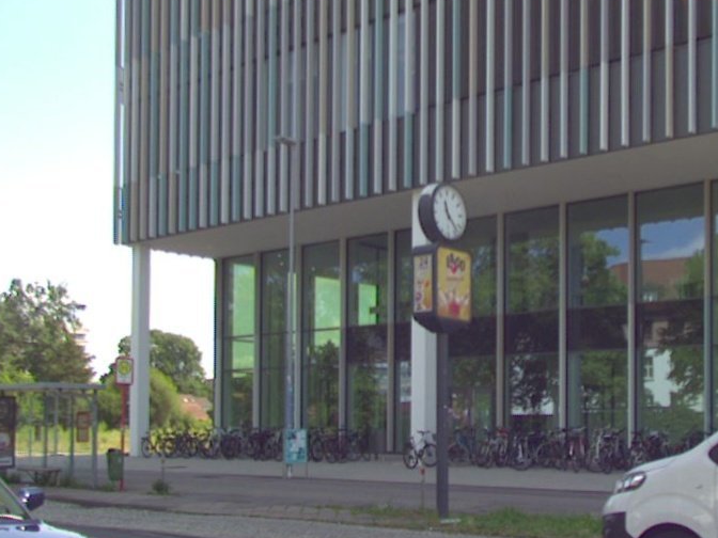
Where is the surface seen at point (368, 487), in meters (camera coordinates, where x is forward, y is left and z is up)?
(24.76, -0.23, -4.99)

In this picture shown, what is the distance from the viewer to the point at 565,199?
1281 inches

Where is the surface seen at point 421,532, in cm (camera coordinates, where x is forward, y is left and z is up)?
(1584, -95, -388)

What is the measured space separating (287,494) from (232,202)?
15868mm

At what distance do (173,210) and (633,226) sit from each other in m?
16.9

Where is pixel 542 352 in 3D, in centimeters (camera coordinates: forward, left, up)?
(3363, -585, -260)

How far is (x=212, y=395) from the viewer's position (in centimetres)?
4427

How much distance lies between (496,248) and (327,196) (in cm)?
569

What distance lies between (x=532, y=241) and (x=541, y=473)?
13.1 meters

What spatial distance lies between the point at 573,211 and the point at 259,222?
34.4 ft

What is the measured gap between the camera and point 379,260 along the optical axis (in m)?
44.0

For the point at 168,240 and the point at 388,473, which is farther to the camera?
the point at 168,240

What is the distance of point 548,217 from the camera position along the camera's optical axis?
34746mm

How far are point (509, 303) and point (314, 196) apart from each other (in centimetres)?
716

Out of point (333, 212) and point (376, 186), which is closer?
point (376, 186)

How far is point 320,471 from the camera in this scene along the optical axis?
104 feet

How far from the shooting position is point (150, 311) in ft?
137

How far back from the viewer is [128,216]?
41.9m

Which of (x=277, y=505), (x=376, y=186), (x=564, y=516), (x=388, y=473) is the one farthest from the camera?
(x=376, y=186)

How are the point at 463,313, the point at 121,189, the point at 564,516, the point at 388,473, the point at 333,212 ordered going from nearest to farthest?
the point at 564,516 → the point at 463,313 → the point at 388,473 → the point at 333,212 → the point at 121,189

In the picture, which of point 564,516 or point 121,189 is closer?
point 564,516

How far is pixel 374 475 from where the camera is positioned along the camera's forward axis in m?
28.7

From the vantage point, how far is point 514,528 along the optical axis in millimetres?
15173
